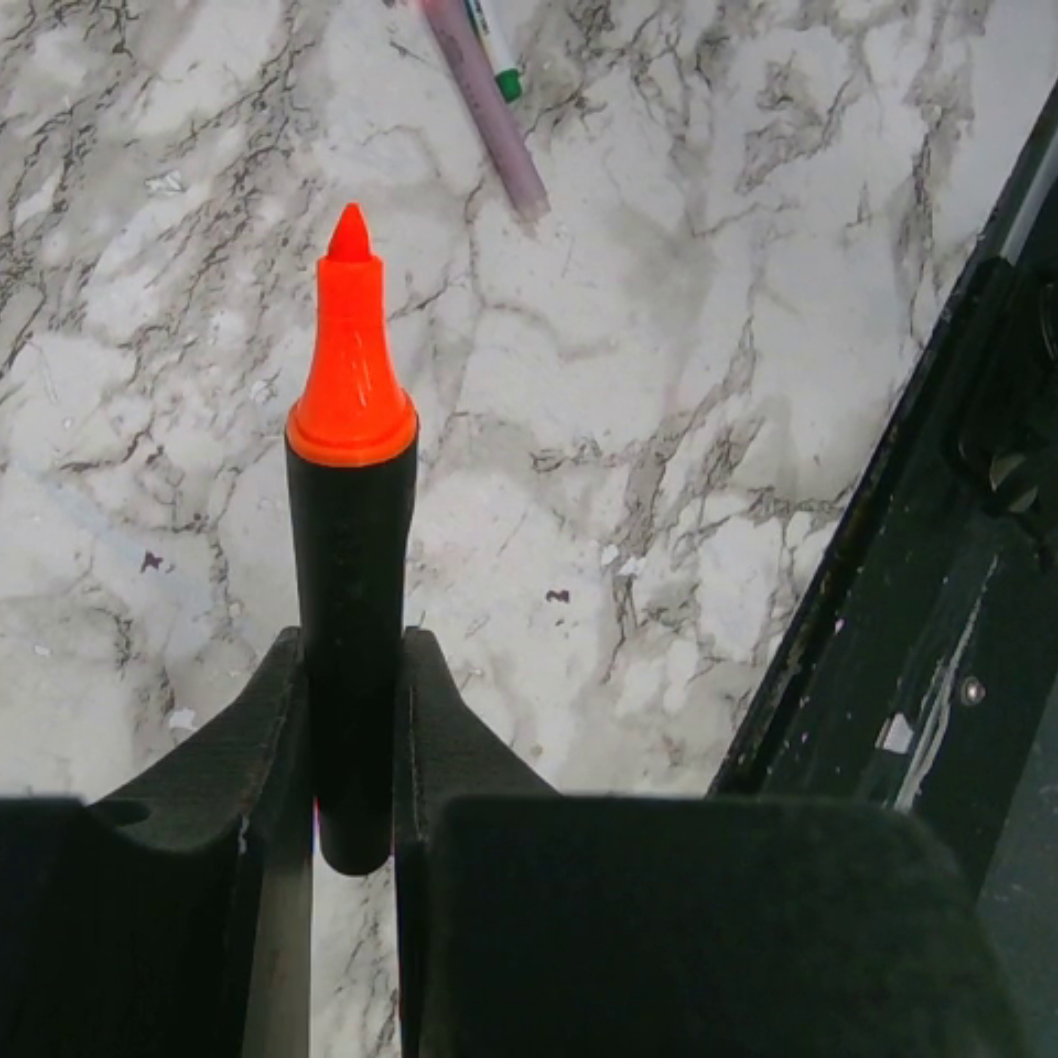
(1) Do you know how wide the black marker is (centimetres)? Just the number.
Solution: 1.4
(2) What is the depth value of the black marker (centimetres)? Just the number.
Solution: 10.7
